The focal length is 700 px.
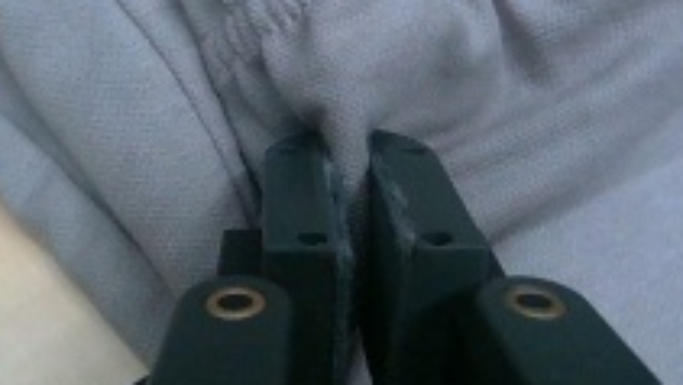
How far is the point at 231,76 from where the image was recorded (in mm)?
96

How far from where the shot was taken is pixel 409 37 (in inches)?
3.71

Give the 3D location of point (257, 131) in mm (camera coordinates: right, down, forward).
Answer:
(-12, -9, 97)

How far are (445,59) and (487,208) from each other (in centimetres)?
2.2

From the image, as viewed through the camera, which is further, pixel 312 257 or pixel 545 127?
pixel 545 127

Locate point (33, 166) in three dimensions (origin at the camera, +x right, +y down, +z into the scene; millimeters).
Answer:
(-43, -4, 95)

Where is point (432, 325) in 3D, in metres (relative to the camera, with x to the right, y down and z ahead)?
(0.009, 0.014, 0.075)

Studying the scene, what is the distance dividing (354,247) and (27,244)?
5.6 centimetres

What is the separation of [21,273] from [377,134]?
62 millimetres

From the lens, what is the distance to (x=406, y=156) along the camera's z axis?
0.091m

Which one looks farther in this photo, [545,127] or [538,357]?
[545,127]

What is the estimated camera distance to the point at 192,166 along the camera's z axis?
9.2cm

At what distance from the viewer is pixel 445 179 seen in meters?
0.086

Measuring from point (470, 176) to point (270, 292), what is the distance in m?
0.042

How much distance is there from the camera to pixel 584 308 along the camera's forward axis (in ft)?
0.229

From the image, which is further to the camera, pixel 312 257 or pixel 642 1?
pixel 642 1

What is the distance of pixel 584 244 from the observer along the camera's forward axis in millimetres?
106

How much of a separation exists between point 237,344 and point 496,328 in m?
0.024

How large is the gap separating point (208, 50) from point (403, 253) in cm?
4.3

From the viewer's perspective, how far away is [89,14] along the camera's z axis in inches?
3.75

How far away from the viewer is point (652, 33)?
0.362 ft
